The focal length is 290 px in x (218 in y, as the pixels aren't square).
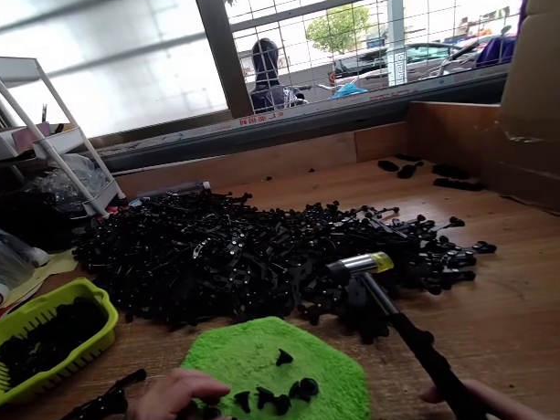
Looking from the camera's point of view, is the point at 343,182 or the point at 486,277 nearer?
the point at 486,277

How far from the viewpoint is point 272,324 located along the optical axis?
1.231 ft

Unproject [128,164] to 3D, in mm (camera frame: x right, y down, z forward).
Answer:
(-471, -187, 809)

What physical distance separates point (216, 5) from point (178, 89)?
0.276m

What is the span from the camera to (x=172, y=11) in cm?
62.8

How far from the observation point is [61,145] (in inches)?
23.76

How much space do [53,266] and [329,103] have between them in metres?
0.906

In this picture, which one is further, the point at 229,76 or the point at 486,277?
the point at 229,76

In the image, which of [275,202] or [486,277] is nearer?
[486,277]

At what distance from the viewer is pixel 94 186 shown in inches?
27.35

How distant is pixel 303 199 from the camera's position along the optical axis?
0.740m

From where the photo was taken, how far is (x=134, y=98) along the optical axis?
2.475 ft

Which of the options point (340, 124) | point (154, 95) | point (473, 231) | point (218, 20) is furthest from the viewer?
point (340, 124)

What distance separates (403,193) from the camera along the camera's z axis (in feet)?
2.368

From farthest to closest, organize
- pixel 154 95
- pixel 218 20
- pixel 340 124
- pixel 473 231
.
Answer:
pixel 340 124 → pixel 154 95 → pixel 218 20 → pixel 473 231

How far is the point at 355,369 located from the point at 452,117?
72.7cm

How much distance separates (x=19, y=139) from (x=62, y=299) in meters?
0.465

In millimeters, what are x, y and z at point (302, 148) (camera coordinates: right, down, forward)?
(66, -255, 905)

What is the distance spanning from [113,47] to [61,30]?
0.523ft

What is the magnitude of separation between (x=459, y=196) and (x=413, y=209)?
0.380 feet

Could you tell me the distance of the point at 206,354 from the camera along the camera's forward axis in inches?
13.41

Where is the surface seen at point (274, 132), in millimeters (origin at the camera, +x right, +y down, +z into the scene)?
(-18, -307, 848)

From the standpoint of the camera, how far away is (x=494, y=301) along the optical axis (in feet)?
1.433
